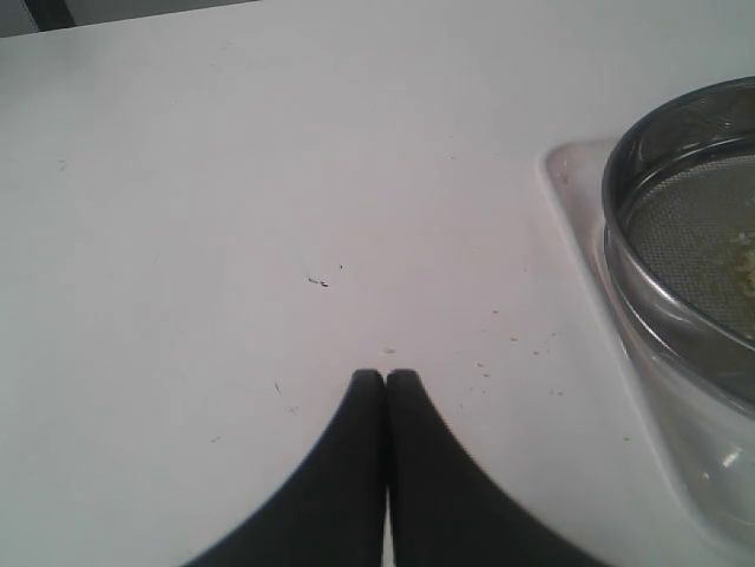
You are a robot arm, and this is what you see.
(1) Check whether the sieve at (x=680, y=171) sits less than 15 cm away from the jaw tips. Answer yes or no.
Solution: No
